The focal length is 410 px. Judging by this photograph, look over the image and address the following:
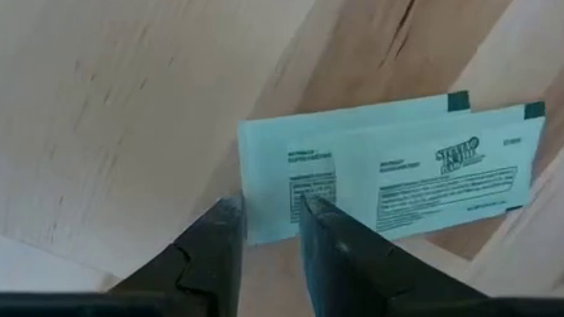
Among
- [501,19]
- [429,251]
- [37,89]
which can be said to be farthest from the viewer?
[429,251]

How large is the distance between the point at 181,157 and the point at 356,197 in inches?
1.83

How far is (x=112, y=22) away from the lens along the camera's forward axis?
0.08 m

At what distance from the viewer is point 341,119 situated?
9.9 cm

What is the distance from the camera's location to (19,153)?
82 millimetres

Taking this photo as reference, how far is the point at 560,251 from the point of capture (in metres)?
0.13

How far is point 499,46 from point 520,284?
7.5 cm

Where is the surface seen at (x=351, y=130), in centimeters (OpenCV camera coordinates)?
(1.6, -0.7, 10.1)

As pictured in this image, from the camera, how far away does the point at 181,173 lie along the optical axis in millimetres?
93

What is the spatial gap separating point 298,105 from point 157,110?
1.26 inches

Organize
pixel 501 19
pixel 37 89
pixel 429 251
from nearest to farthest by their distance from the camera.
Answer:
pixel 37 89 < pixel 501 19 < pixel 429 251

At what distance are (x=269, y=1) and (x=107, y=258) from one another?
71 millimetres

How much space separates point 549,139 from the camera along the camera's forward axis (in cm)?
11.6

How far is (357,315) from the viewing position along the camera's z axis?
76 mm

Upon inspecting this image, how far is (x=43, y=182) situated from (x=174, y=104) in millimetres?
34

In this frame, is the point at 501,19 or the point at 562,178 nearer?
the point at 501,19

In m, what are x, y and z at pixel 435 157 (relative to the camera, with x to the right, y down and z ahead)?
(0.039, 0.000, 0.110)

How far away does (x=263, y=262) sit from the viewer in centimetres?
10.8

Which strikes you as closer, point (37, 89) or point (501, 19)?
point (37, 89)

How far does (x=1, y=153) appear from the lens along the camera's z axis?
0.08 meters

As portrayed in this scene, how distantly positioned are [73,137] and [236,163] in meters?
0.04

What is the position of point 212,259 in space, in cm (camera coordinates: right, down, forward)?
(-1.2, 1.8, 7.2)
